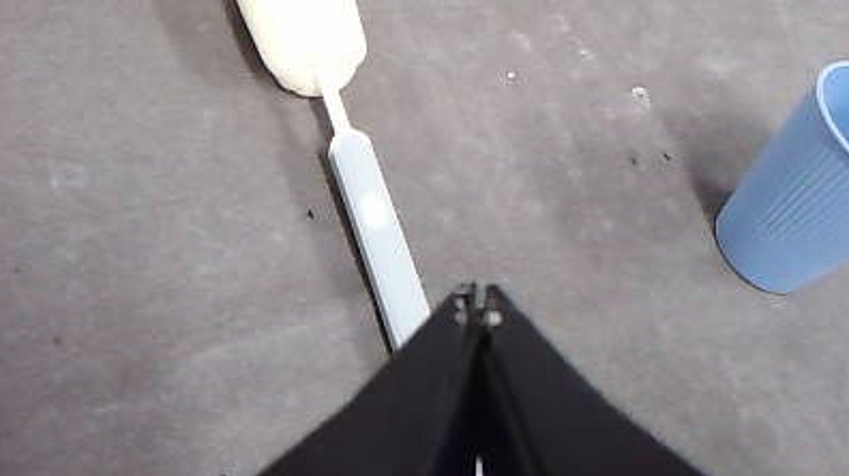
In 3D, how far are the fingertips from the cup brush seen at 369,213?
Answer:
11.4 inches away.
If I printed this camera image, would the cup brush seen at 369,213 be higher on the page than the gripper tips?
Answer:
Yes.
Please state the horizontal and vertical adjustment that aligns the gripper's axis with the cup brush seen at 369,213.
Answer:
You'd move 1.8 inches to the left and 4.4 inches down.
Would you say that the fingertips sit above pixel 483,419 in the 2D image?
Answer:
Yes.
